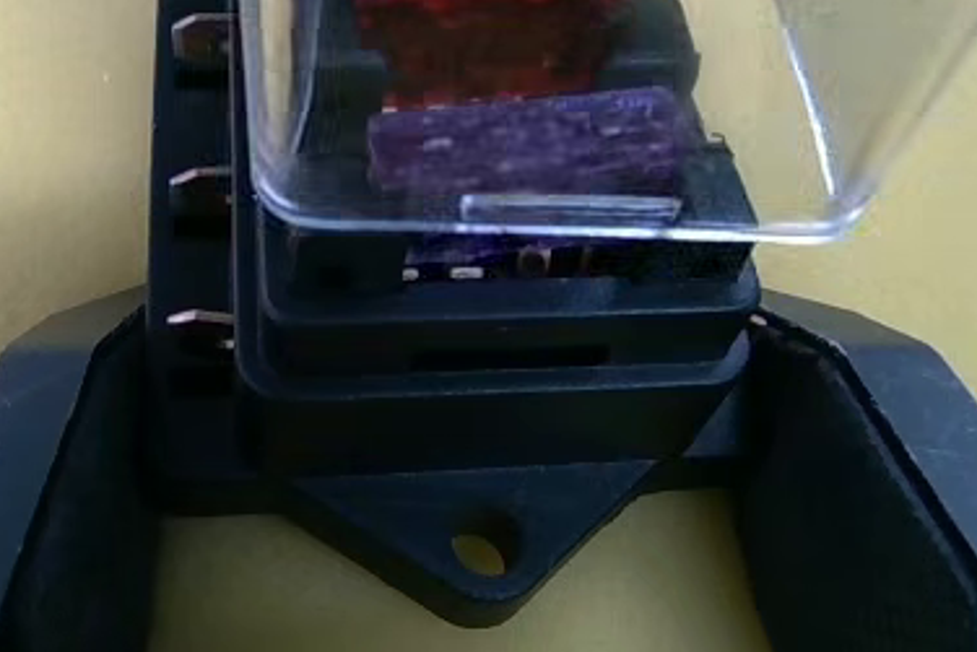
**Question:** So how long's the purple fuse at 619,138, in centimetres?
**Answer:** roughly 2 cm

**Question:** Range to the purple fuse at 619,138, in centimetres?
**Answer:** roughly 6 cm

